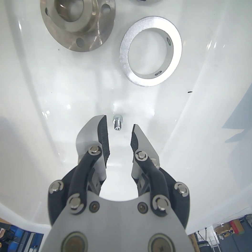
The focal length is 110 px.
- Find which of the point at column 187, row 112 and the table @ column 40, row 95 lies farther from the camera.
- the point at column 187, row 112
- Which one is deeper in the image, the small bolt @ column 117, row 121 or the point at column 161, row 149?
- the point at column 161, row 149
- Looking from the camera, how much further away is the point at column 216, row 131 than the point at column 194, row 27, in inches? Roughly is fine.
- 3 inches
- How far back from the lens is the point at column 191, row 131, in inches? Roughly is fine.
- 6 inches
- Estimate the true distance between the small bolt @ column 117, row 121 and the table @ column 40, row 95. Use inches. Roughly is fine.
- 4 inches
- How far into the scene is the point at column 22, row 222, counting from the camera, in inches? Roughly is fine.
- 4 inches
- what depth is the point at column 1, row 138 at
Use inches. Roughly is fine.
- 5 inches
